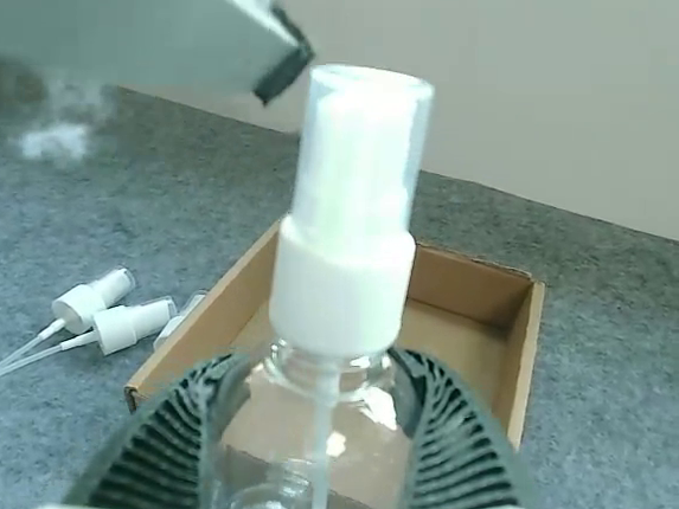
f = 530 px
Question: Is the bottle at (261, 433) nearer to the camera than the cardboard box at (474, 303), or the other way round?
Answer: The bottle

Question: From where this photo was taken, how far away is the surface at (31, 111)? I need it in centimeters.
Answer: 49 cm

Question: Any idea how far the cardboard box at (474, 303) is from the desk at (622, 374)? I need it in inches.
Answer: 3 in

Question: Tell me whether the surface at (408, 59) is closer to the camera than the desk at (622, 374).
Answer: No

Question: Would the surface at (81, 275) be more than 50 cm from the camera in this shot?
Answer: No

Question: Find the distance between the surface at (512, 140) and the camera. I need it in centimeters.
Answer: 42 cm

